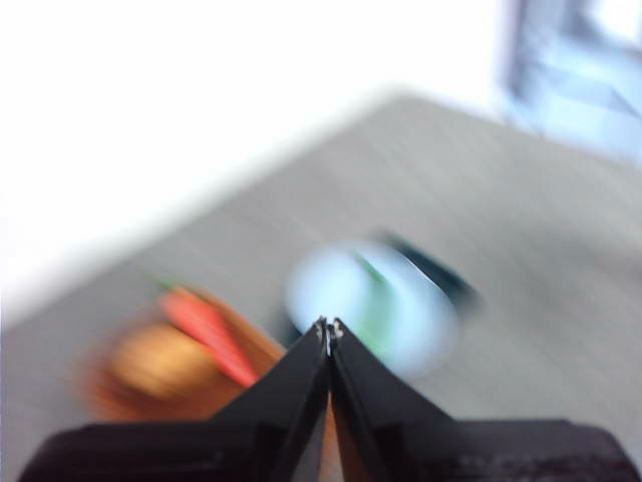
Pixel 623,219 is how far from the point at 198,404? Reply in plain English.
It comes to 72.3 centimeters.
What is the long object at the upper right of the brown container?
A red pepper, or something shaped like one
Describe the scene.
A blurry view past a dark gripper shows a grey surface with a brown container and a pale, round dish-like object on it. The container holds a long red item and a yellow-orange item, and something green lies on the pale object. The background at the upper left is plain white.
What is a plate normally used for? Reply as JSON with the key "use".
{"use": "serving or holding food"}
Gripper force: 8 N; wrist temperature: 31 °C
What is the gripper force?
8 N
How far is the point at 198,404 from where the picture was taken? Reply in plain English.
Close to 56.7 centimeters.
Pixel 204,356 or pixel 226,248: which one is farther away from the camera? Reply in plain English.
The more distant is pixel 226,248.
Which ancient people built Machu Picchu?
The Inca
